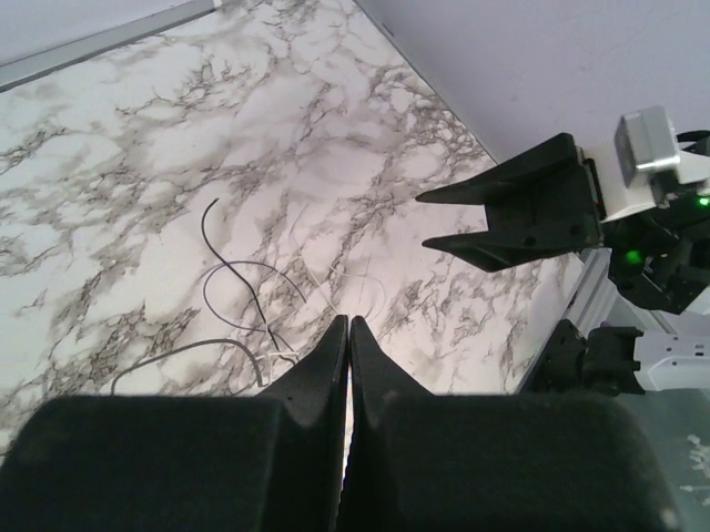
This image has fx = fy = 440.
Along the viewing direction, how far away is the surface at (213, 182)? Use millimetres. 542 mm
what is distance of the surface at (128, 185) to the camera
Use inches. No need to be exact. 20 in
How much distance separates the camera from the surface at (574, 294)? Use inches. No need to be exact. 30 in
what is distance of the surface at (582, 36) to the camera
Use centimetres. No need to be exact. 65 cm
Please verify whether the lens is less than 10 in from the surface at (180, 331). No
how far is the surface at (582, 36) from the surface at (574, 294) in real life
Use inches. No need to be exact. 16 in
